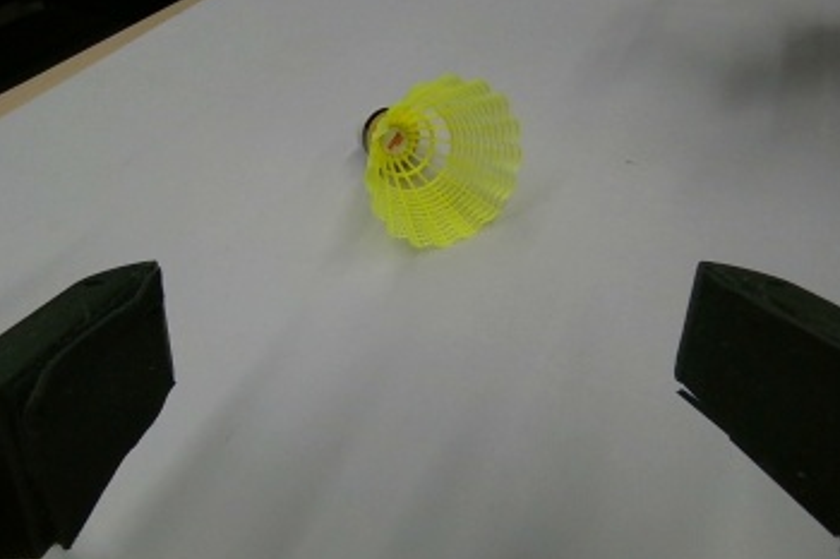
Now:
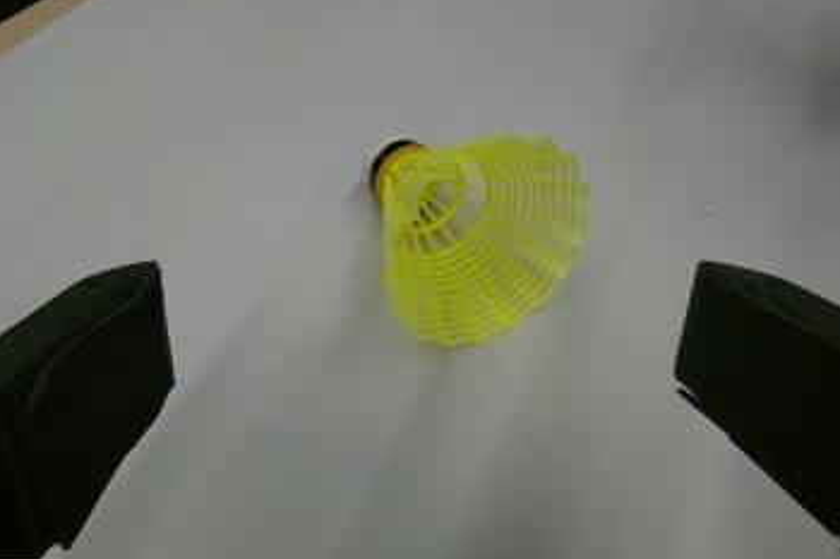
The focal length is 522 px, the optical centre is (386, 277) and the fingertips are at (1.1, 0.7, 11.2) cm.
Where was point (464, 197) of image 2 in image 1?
[435, 149]
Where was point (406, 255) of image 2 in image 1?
[388, 188]
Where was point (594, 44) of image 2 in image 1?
[554, 47]
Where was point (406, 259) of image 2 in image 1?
[388, 191]
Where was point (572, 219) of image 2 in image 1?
[511, 151]
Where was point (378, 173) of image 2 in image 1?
[367, 133]
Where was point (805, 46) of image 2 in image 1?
[724, 47]
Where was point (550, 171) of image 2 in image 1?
[491, 113]
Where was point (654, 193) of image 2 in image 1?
[589, 150]
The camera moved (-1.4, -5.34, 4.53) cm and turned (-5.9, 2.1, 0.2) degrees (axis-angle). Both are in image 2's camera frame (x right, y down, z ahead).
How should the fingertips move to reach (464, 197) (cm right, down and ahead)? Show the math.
Match in image 1: (435, 149)
Lens distortion: small
With the camera's turn undone = (435, 149) rotated by (5.9, -2.1, -0.2) degrees = (416, 91)
Parallax in y = 91 − 197 = -106 px
Pixels from centre = 91 − 277 = -186 px
Depth = (focal length × move down − pixels from centre × move ahead) / parallax = (522 × (-5.34) − (-186) × 4.53) / (-106) = (-2787.48 − (-842.58)) / (-106) = -1944.9 / (-106) = 18.3 cm
Right of the camera = (x − centre x) × depth / focal length = (464 − 386) × 18.3 / 522 = 2.7 cm
Down from the camera = (y − centre y) × depth / focal length = (197 − 277) × 18.3 / 522 = -2.8 cm
Offset = (right, down, depth) − fingertips = (2.7, -2.8, 18.3) − (1.1, 0.7, 11.2) = (1.6, -3.5, 7.1) cm
Would closing now pinch that exact spot? no
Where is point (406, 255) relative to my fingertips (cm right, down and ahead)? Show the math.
Match in image 1: (388, 188)
Lens distortion: small
With the camera's turn undone = (388, 188) rotated by (5.9, -2.1, -0.2) degrees = (368, 131)
Parallax in y = 131 − 255 = -124 px
Pixels from centre = 131 − 277 = -146 px
Depth = (focal length × move down − pixels from centre × move ahead) / parallax = (522 × (-5.34) − (-146) × 4.53) / (-124) = (-2787.48 − (-661.38)) / (-124) = -2126.1 / (-124) = 17.1 cm
Right of the camera = (x − centre x) × depth / focal length = (406 − 386) × 17.1 / 522 = 0.7 cm
Down from the camera = (y − centre y) × depth / focal length = (255 − 277) × 17.1 / 522 = -0.7 cm
Offset = (right, down, depth) − fingertips = (0.7, -0.7, 17.1) − (1.1, 0.7, 11.2) = (-0.4, -1.4, 5.9) cm
Would closing now pinch that exact spot? no
